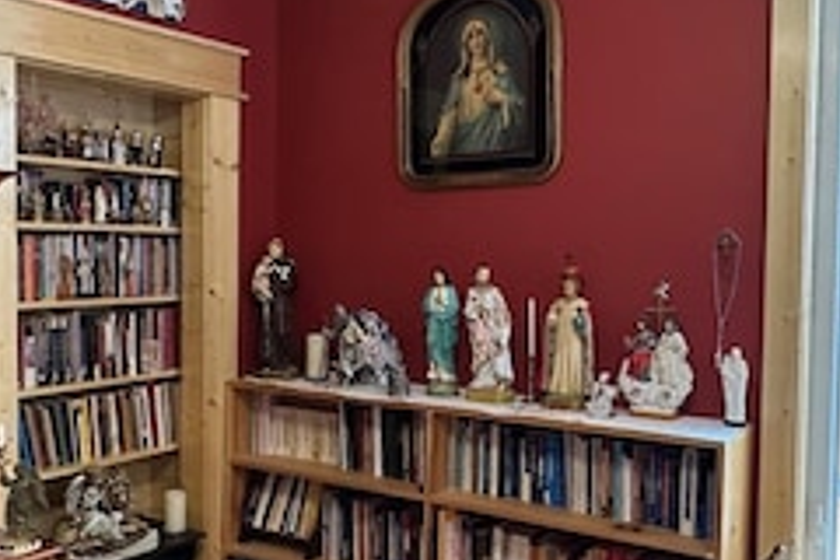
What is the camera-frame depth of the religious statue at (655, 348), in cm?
239.6
